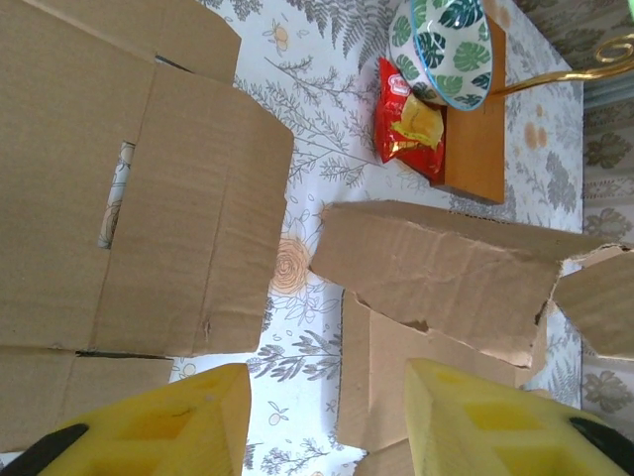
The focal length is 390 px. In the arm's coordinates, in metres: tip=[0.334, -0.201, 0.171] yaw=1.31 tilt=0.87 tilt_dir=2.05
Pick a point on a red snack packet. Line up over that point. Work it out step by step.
Red snack packet: at (412, 124)
Going straight down, the gripper lands at: (146, 324)
Gap right in the image ≈ 0.204 m
Gap up in the image ≈ 0.153 m
Image right, in the arm's axes = (cos(yaw), sin(yaw)) = (cos(1.31), sin(1.31)) = (0.258, 0.966)
Image up, in the arm's axes = (-sin(yaw), cos(yaw)) = (-0.966, 0.258)
Move = gap right · image right + gap up · image up = 0.204 · (0.258, 0.966) + 0.153 · (-0.966, 0.258) = (-0.095, 0.237) m
New position = tip + move = (0.334, -0.201) + (-0.095, 0.237) = (0.239, 0.036) m
Length of the move = √((-0.095)² + 0.237²) = 0.255 m
Already lined up (within 0.02 m)? 0.255 ≥ 0.02, so no
